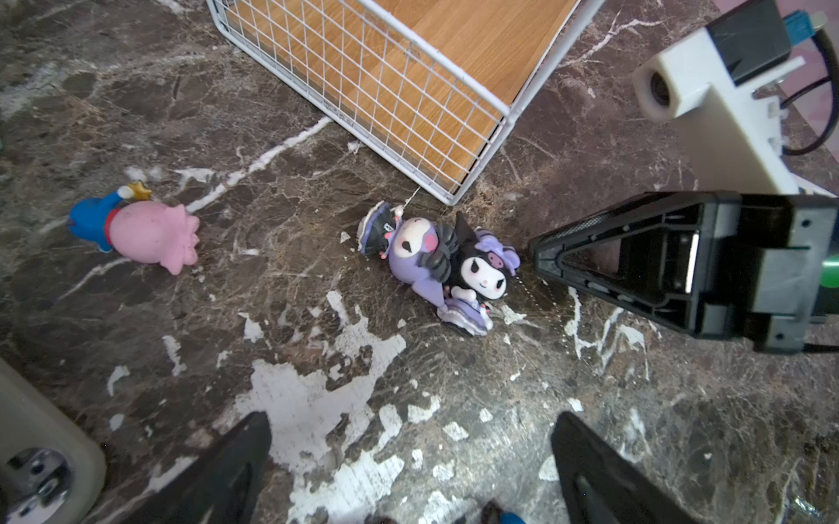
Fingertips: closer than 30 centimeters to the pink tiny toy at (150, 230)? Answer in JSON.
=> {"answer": true}
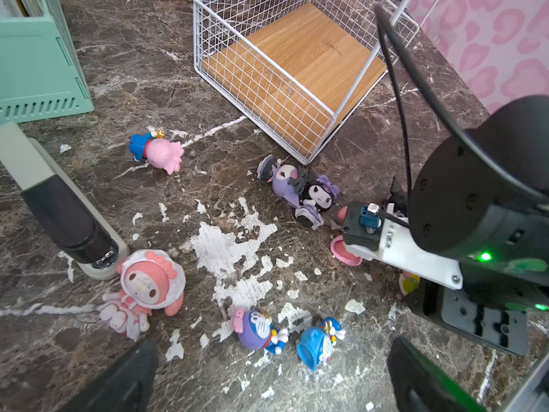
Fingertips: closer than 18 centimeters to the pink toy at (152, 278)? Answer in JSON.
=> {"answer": true}
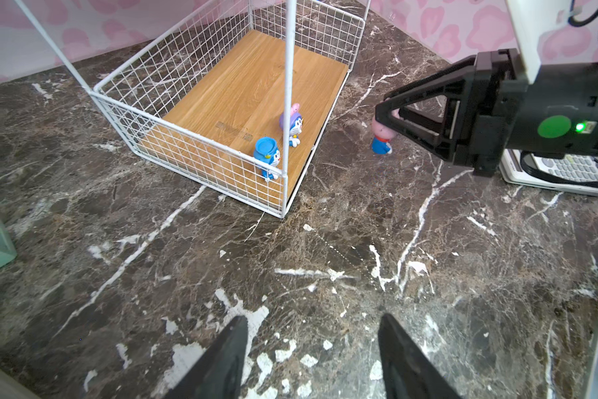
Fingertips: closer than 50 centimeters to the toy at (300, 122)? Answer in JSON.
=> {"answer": true}
